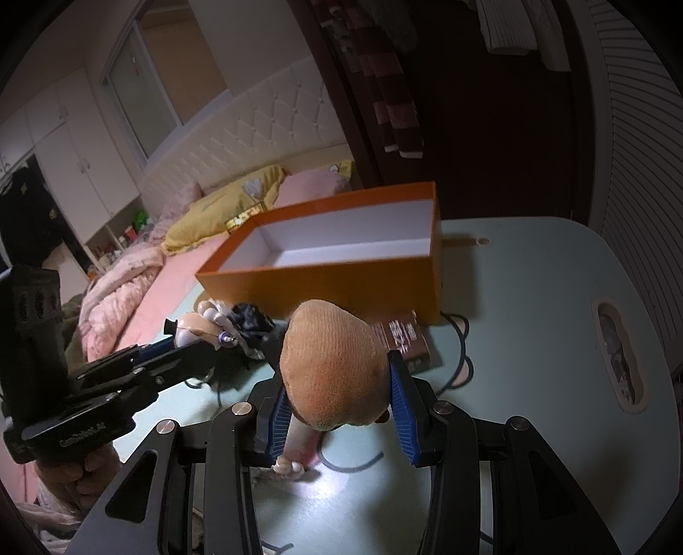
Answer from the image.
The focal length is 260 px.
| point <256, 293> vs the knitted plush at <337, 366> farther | Point <256, 293>. |
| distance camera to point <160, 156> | 48.0 inches. |
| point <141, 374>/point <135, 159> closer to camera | Point <141, 374>. |
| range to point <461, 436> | 2.3 inches. |
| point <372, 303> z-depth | 8.0 inches. |
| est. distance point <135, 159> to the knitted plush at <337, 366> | 86.3 inches. |
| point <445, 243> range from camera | 10.3 inches. |
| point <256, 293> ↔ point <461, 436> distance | 8.6 inches. |
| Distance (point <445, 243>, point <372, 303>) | 4.8 inches. |
